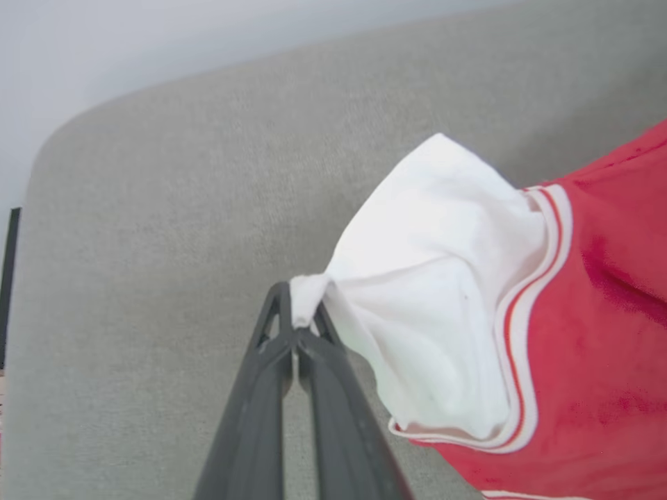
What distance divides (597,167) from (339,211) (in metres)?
0.189

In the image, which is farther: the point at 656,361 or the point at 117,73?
the point at 117,73

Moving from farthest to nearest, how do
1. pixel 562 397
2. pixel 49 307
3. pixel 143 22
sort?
pixel 143 22
pixel 49 307
pixel 562 397

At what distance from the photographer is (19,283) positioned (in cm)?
28.0

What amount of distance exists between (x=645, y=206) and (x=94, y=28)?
564 millimetres

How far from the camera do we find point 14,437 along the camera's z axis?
23.6cm

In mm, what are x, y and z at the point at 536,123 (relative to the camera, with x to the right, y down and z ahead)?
(167, -105, 294)

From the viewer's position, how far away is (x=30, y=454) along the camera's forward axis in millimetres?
232

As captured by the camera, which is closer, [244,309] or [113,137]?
[244,309]

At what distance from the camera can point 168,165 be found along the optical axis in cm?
30.5

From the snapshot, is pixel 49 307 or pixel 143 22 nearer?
pixel 49 307

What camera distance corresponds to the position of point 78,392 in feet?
0.796

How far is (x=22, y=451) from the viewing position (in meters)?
0.233

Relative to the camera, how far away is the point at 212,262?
26.7 cm

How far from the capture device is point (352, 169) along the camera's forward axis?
28.7cm

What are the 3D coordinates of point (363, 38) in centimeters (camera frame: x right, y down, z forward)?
(3.0, -21.9, 34.8)

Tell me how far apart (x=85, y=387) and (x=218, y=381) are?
0.110 meters

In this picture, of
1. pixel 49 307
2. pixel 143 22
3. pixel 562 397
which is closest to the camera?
pixel 562 397

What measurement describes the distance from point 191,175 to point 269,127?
0.085 meters

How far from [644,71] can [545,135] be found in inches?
5.13

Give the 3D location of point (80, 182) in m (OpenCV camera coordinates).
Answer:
(-0.251, -0.067, 0.309)

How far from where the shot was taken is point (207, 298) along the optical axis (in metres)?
0.258

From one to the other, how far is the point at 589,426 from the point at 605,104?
25.7 cm
